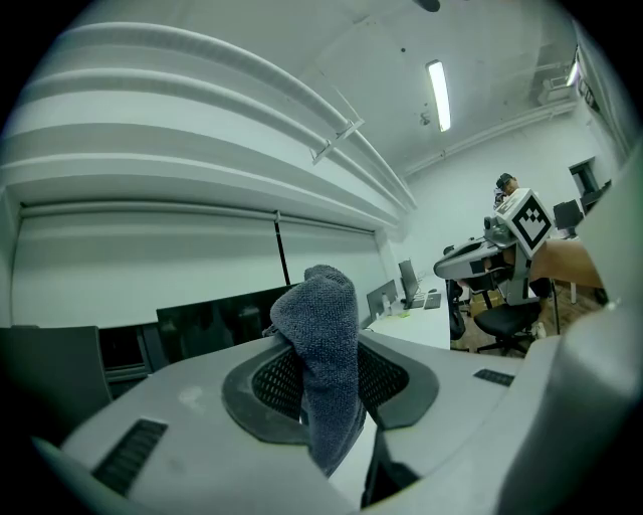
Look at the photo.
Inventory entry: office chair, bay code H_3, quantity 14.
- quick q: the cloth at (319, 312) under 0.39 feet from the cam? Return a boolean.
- True
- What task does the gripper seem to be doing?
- Holding up a cloth
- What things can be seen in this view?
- A towel, a gripper, desks, monitors, keyboards, office chairs, window blinds, ceiling lights and a person.
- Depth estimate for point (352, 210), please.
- Roughly 5.2 feet from the viewpoint.
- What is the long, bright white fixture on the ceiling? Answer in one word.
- Light
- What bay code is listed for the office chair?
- H_3
